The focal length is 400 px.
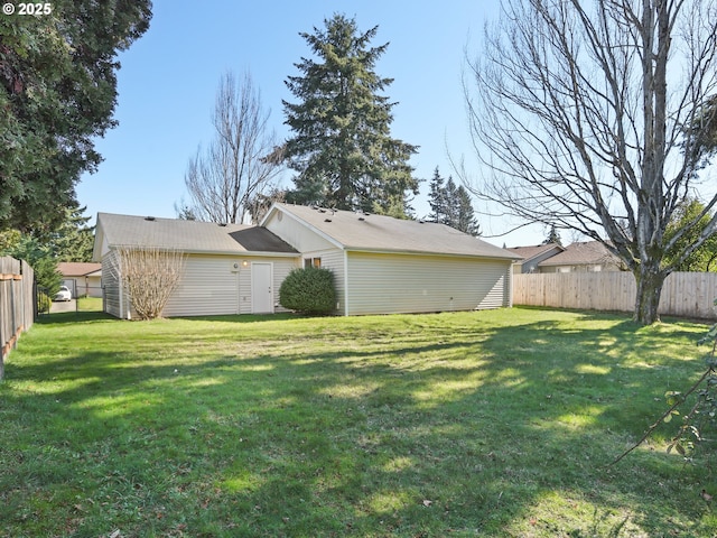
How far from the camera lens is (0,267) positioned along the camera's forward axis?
6090 mm

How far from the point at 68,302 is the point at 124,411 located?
29.5 metres

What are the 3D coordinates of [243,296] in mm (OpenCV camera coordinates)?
(-4249, 1016, 14859)

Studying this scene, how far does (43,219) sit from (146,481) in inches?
388

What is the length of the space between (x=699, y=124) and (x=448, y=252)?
26.8 ft

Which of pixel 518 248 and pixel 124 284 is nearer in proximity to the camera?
pixel 124 284

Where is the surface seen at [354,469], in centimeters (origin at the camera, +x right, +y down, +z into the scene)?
(-3, 144, 288)

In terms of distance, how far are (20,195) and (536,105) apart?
1205cm

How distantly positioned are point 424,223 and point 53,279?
17.9 metres

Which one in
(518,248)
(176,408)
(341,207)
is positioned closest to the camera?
(176,408)

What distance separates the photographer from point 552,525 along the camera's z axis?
232cm

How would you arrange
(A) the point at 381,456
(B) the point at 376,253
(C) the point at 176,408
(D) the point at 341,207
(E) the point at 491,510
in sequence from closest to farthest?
1. (E) the point at 491,510
2. (A) the point at 381,456
3. (C) the point at 176,408
4. (B) the point at 376,253
5. (D) the point at 341,207

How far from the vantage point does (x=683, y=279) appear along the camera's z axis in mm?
13781

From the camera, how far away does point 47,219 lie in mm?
9992

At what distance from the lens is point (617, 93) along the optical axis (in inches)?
432

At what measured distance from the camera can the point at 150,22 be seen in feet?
39.3

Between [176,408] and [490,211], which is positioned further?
[490,211]

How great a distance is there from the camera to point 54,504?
7.66 ft

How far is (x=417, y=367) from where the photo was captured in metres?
6.03

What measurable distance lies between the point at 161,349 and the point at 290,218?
395 inches

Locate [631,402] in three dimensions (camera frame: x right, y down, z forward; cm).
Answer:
(300, 147, 441)

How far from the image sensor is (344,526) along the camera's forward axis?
2.25 meters
